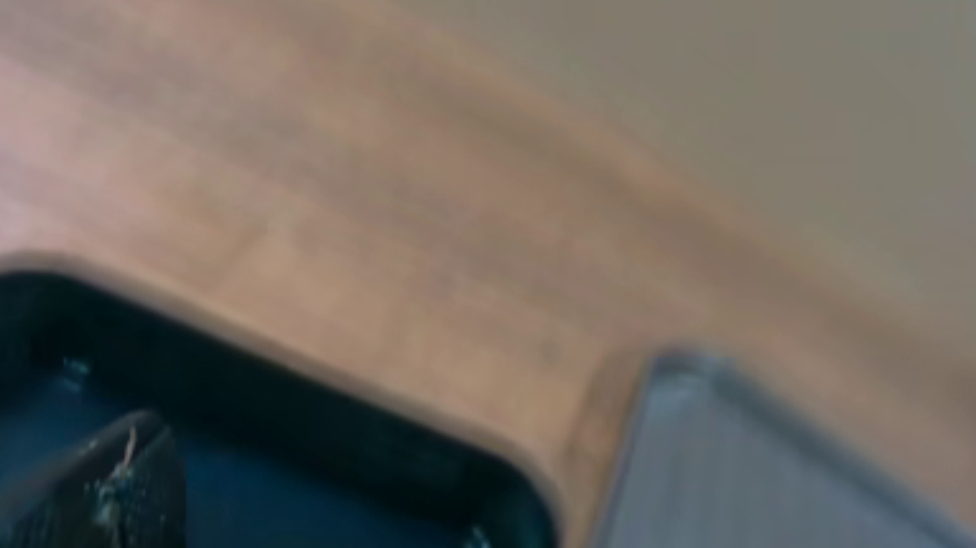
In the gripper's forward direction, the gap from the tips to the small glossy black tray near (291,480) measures 4.9 inches.
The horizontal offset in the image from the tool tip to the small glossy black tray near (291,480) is 3.9 inches left.
